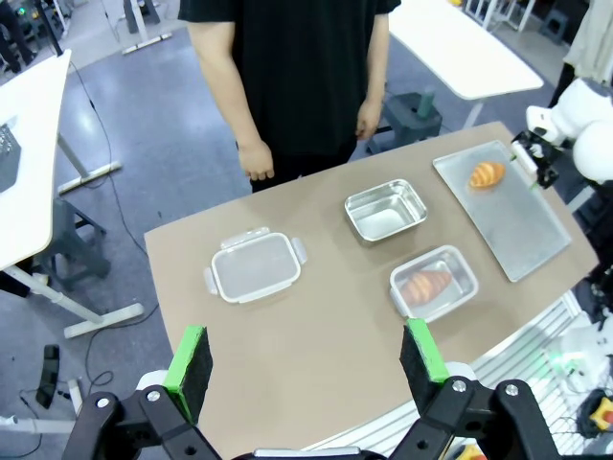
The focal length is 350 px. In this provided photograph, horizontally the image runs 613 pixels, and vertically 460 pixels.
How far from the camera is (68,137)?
6.981ft

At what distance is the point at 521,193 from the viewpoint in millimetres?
910

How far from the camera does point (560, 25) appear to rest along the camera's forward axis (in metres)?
3.030

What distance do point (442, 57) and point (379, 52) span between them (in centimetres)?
64.3

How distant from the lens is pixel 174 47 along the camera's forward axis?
2.656 meters

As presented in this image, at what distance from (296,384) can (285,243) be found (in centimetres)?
31.7

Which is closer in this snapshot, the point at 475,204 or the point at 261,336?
the point at 261,336

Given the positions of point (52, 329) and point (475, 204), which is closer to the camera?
point (475, 204)

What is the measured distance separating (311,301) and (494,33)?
4.007 metres

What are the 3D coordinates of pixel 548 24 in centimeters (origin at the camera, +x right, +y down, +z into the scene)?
(326.3, -283.9, 321.2)

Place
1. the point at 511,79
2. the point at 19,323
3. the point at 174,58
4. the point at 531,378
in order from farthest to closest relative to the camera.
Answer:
the point at 174,58
the point at 19,323
the point at 511,79
the point at 531,378

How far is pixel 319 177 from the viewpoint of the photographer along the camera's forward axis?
2.943ft

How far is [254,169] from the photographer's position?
0.808 metres

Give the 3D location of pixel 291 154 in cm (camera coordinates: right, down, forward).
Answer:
(-3.7, -20.7, 87.9)

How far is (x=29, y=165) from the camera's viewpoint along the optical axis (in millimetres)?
924

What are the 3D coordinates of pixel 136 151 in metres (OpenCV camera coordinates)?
(-1.111, -0.545, 2.048)

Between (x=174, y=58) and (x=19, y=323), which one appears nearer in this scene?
(x=19, y=323)

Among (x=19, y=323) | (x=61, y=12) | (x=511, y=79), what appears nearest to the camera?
(x=511, y=79)

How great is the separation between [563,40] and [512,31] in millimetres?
941

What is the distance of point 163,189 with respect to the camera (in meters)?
1.917

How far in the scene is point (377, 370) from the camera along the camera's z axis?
0.681m

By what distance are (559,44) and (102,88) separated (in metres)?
5.341

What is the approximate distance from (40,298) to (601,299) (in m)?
3.461
